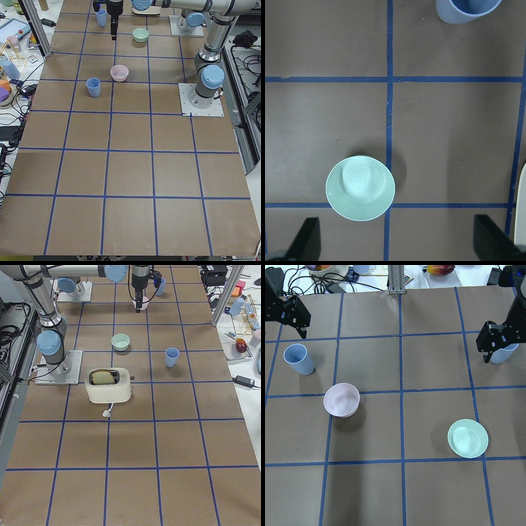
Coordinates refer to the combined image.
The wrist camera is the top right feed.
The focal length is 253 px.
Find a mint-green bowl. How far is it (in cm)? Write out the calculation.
Location: (360, 188)
Edges: (336, 164), (384, 212)
Size in the image = sqrt((384 - 336)^2 + (212 - 164)^2) = 68 px
Physical size: about 12.1 cm
Depth = focal length * physical size / size in the image = 253 * 12.1 / 68 = 45.0 cm
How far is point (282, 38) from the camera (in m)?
0.430
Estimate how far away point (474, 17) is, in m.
0.327
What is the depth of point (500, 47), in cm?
43.2
